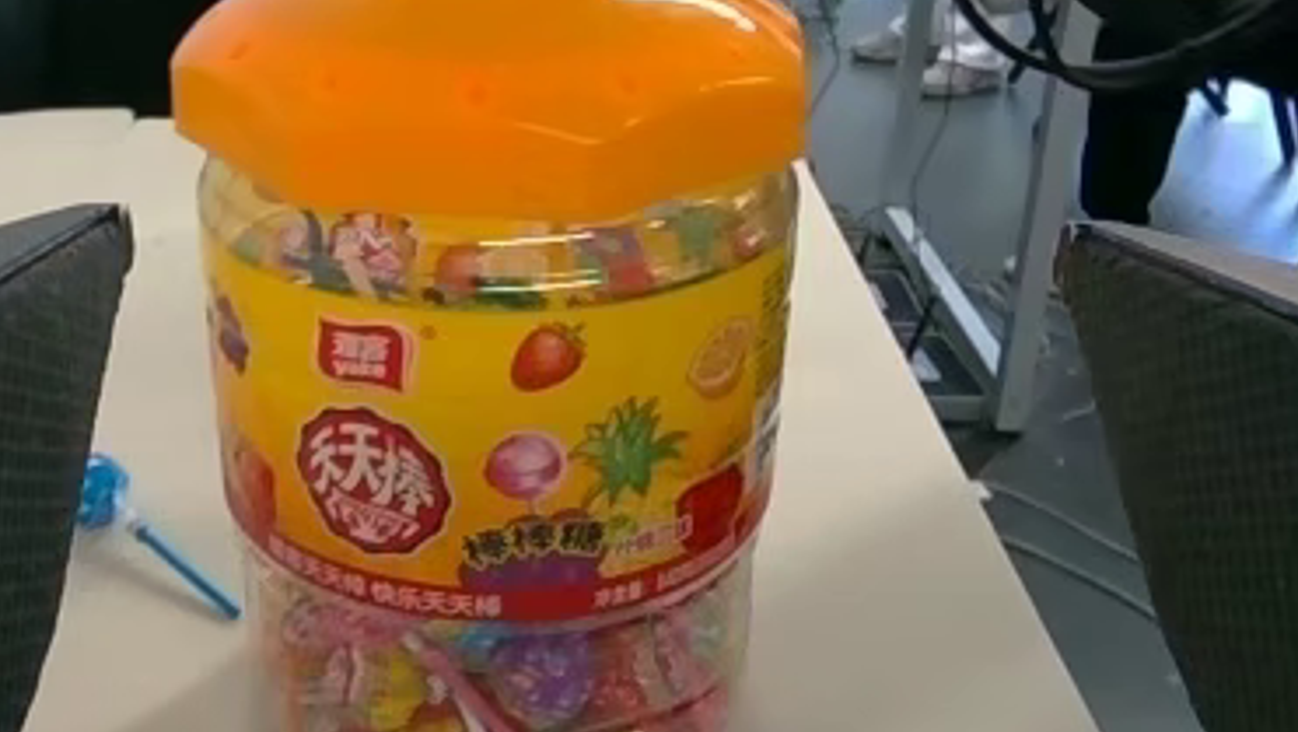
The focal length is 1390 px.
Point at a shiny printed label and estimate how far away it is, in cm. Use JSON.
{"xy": [488, 450], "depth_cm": 26.4}
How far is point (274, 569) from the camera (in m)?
0.304
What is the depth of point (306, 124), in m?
0.260
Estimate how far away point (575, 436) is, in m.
0.264
